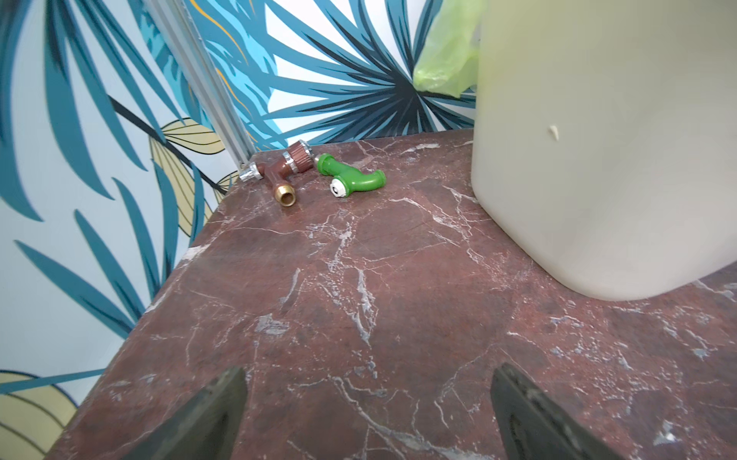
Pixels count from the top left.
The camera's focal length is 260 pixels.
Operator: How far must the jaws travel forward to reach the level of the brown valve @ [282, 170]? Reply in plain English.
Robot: Only counting the approach direction, the brown valve @ [282, 170] is forward of the fingertip plane by 29.5 cm.
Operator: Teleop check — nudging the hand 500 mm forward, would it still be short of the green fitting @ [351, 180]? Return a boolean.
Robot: False
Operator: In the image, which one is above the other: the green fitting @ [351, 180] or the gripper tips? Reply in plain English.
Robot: In the image, the green fitting @ [351, 180] is above the gripper tips.
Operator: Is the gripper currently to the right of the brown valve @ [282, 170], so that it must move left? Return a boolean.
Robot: True
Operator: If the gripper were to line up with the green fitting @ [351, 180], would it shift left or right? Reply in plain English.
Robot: Relative to the end effector, the green fitting @ [351, 180] falls on the left.
